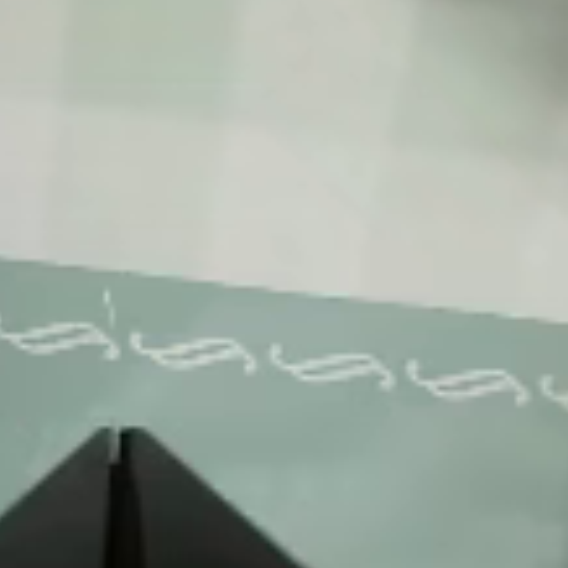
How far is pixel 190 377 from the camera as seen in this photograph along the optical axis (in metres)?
0.315

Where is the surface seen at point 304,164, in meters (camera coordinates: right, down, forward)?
(0.005, -0.030, 0.300)

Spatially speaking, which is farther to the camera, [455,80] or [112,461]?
[455,80]

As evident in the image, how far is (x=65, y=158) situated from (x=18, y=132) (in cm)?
1.3

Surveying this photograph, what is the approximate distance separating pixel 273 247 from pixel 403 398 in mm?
57

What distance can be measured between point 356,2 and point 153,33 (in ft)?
0.162

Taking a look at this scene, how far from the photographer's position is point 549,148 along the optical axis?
1.023 feet

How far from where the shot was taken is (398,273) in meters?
0.315

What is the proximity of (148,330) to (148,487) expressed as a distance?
143mm

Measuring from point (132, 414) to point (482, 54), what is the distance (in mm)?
127

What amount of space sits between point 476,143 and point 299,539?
0.119 m

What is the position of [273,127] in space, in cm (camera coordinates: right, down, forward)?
(-0.3, -3.9, 29.5)

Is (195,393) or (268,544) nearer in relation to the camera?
(268,544)

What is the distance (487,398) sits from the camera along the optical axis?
33.4cm

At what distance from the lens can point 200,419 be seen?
320 mm

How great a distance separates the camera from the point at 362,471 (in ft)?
1.098

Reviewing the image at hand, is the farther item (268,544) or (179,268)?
(179,268)

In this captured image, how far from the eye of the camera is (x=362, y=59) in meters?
0.294

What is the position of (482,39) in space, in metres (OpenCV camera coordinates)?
(0.048, -0.060, 0.299)

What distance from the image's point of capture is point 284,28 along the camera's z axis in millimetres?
288

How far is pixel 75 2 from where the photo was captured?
0.275 meters
